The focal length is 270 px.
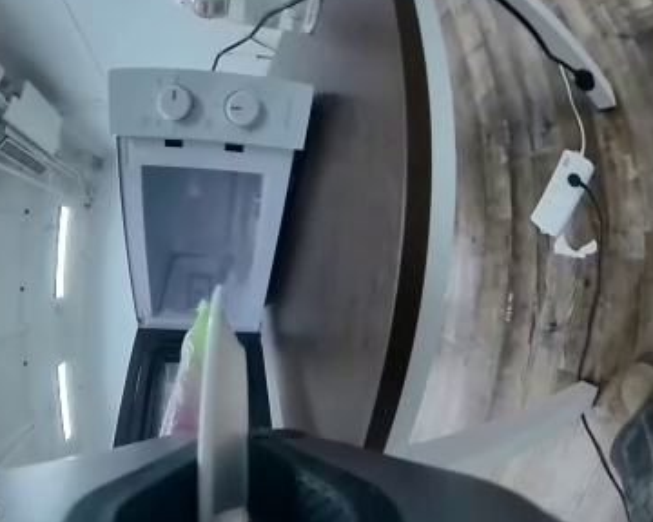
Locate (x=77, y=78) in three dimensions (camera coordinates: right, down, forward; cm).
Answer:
(-231.5, -198.4, 177.3)

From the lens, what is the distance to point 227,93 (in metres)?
0.273

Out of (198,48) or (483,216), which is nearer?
(483,216)

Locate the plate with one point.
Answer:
[222, 430]

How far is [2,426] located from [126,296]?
262.0 centimetres

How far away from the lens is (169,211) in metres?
0.361

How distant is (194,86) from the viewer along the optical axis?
25.5 cm

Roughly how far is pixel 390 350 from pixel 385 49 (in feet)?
0.770

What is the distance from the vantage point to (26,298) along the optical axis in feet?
7.028

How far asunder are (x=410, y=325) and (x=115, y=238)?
474.2 cm

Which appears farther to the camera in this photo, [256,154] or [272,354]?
[272,354]

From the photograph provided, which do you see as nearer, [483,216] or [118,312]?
[483,216]

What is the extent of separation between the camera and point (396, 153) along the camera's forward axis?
0.202 m

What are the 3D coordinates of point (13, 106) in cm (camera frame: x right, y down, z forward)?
(-262.7, -156.8, 127.9)

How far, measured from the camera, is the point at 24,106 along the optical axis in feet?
4.676

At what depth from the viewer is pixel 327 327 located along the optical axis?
282 mm

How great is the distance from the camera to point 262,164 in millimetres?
358

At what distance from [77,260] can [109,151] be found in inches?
75.35
